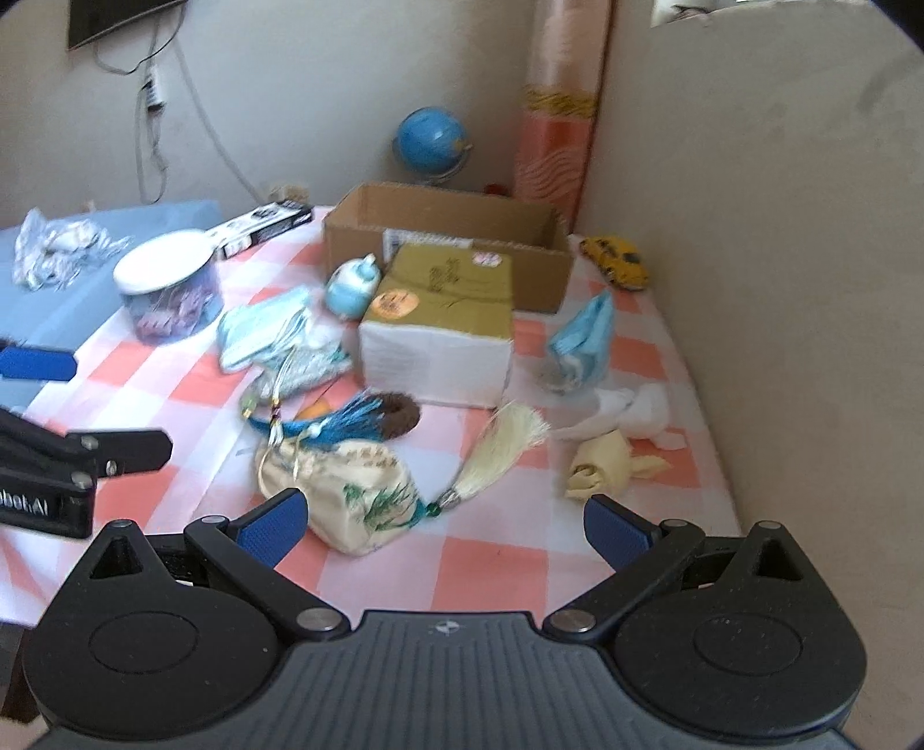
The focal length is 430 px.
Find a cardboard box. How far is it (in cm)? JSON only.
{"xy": [438, 323], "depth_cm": 26.1}
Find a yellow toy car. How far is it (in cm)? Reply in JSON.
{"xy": [617, 259], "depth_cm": 45.5}
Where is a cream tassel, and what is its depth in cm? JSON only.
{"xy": [518, 428], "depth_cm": 26.9}
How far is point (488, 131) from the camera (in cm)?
113.8
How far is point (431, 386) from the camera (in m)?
0.284
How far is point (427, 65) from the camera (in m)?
1.010
